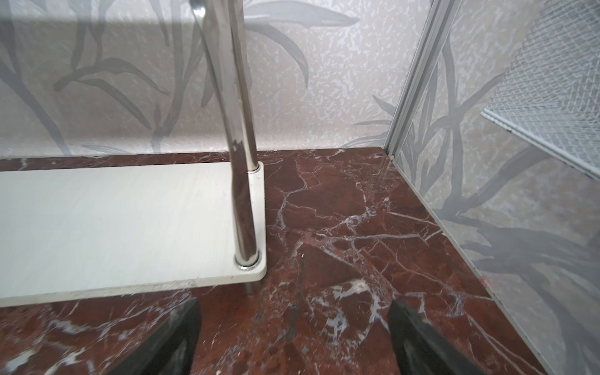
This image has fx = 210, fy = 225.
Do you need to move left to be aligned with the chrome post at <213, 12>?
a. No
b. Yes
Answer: b
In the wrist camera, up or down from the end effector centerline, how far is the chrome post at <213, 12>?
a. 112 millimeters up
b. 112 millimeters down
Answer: a
